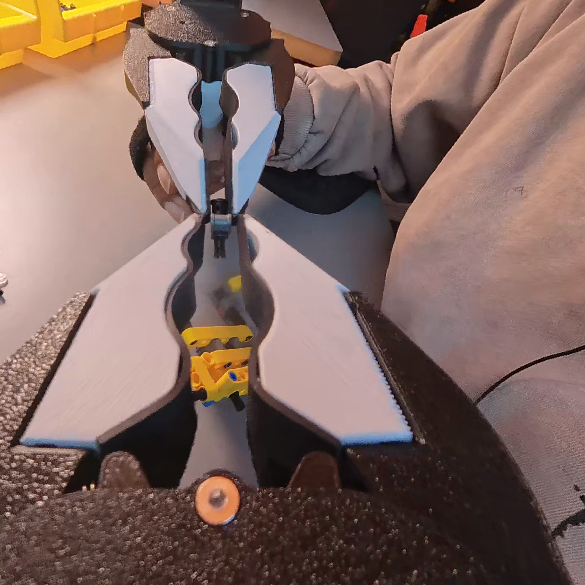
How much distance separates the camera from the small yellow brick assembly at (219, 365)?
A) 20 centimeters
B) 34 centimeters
A
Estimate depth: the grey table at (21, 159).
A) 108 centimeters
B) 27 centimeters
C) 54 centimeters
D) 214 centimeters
B
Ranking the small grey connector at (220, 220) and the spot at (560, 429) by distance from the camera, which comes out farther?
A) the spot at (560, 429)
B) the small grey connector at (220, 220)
A
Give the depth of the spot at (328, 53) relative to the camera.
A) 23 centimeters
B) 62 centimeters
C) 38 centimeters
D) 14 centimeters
B
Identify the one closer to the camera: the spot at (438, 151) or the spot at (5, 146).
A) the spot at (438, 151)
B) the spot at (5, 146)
B
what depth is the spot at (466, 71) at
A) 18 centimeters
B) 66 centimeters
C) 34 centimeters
C
